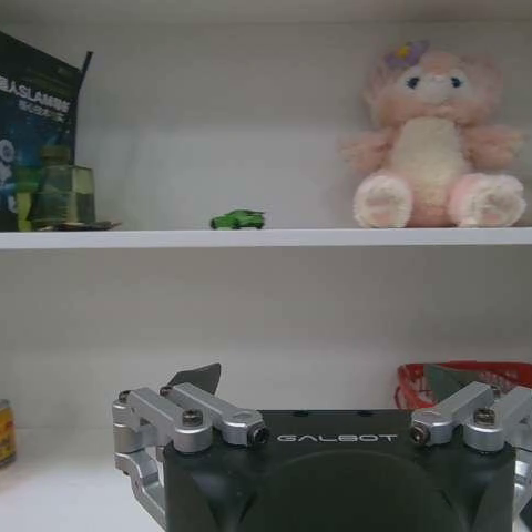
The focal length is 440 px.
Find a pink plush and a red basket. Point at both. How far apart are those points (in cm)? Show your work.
Pink plush: at (430, 100), depth ≈ 58.3 cm
Red basket: at (413, 394), depth ≈ 61.0 cm
Offset across the image ≈ 40.3 cm
Depth offset = 61.0 - 58.3 = 2.7 cm
Distance = √(offset across the image² + depth offset²) = √(40.3² + 2.7²) = 40.4 cm
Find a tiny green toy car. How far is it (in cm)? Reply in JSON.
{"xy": [238, 218], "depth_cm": 53.3}
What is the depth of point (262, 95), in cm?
69.4
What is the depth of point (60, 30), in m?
0.681
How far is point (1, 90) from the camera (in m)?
0.560
